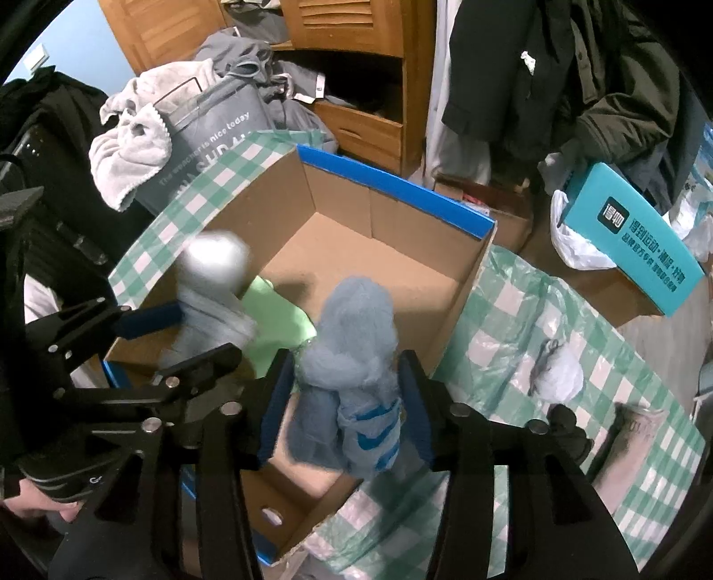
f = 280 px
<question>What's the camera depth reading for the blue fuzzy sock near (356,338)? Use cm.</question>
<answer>About 10.1 cm</answer>
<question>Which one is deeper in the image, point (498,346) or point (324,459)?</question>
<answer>Point (498,346)</answer>
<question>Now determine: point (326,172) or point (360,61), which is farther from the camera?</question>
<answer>Point (360,61)</answer>
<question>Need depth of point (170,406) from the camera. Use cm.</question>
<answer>About 9.5 cm</answer>
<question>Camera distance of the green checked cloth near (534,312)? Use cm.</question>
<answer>About 24.6 cm</answer>
